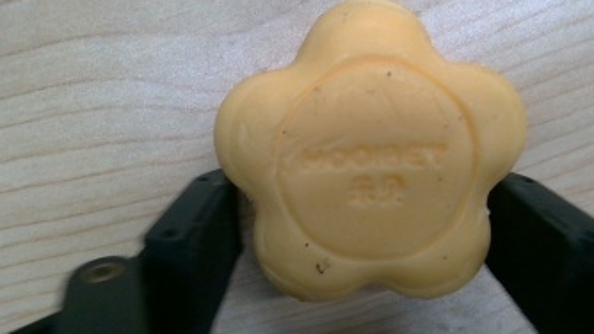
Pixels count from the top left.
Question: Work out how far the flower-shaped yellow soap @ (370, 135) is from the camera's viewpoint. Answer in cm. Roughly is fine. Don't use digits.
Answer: seven centimetres

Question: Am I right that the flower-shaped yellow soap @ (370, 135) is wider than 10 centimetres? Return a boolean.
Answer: false

